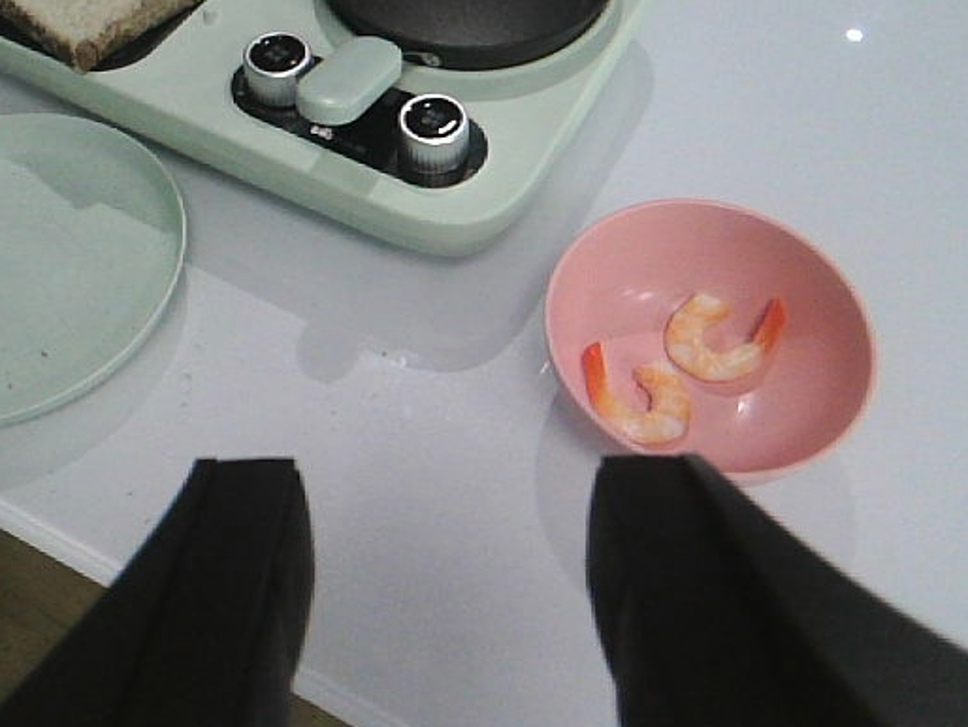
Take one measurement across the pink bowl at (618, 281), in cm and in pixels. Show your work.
Physical size ≈ 13.2 cm
Edges: (549, 291), (872, 381)
Size in pixels = √((872 - 549)² + (381 - 291)²) = 335 px
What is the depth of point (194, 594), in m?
0.092
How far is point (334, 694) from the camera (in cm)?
36.0
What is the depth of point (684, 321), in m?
0.434
